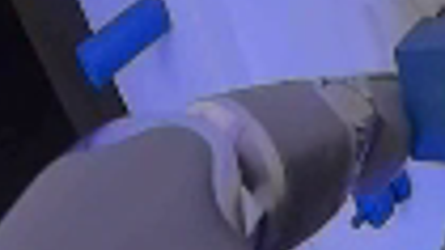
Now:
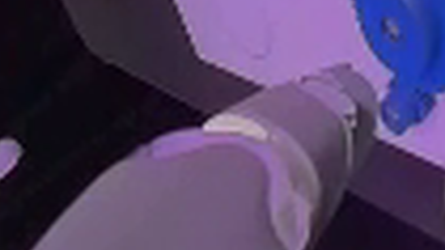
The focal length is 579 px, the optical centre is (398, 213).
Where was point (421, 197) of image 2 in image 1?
out of view
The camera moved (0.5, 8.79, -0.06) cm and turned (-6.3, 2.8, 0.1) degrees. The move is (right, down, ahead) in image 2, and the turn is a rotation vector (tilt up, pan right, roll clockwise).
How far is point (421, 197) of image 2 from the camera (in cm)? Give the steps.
In image 1: out of view, so can't triangulate
Estimated depth ≈ 33.3 cm
